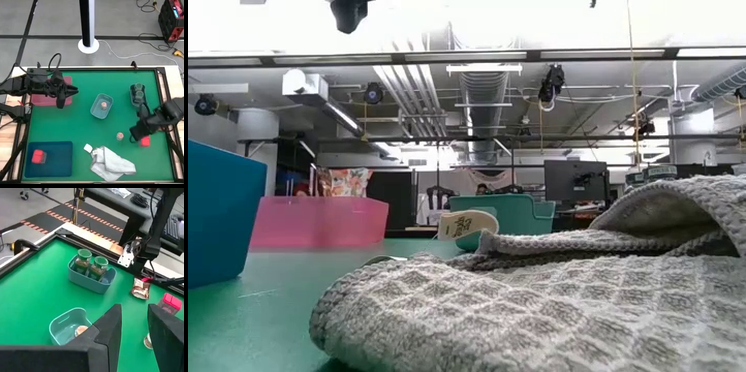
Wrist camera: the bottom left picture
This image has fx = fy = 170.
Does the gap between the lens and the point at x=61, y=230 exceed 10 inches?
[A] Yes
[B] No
[A] Yes

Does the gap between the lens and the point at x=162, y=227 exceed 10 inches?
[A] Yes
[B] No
[A] Yes

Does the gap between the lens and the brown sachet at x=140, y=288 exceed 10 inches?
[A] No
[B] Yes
[B] Yes

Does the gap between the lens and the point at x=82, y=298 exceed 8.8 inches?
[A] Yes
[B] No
[A] Yes

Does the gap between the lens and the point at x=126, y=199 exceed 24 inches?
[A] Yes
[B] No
[A] Yes

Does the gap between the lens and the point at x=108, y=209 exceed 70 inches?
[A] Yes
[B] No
[A] Yes

